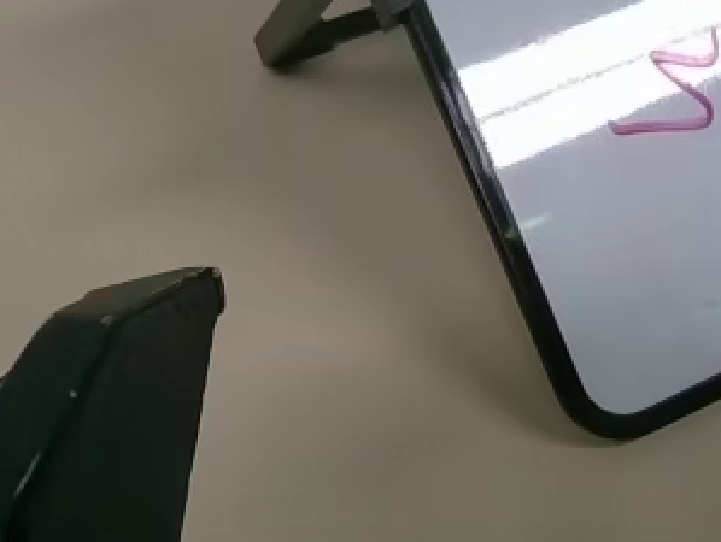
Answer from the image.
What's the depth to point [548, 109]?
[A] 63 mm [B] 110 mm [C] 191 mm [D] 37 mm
[C] 191 mm

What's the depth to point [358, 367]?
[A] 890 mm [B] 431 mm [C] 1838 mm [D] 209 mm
[D] 209 mm

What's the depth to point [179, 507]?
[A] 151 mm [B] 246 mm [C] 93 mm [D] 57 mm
[C] 93 mm

